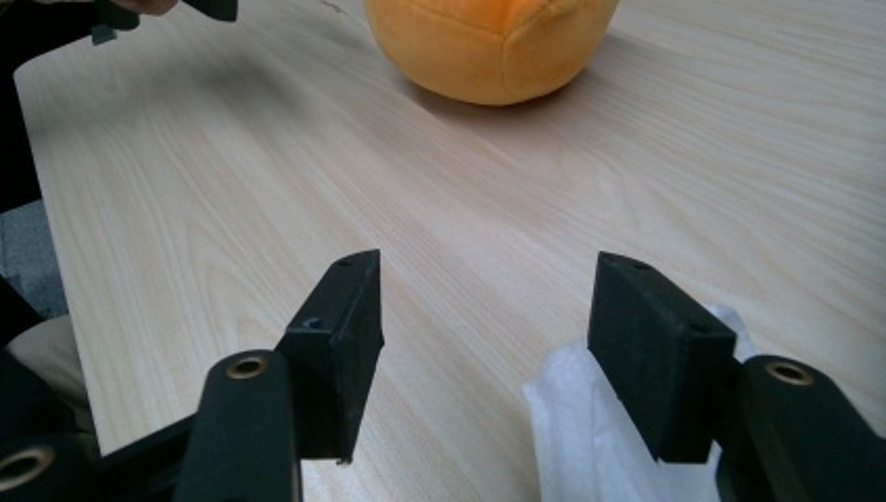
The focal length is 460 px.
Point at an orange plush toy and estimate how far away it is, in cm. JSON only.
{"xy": [487, 51], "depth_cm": 21.8}
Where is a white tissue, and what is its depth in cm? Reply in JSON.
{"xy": [598, 467], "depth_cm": 12.4}
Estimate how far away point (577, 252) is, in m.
0.20
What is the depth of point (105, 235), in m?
0.26
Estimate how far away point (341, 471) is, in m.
0.16
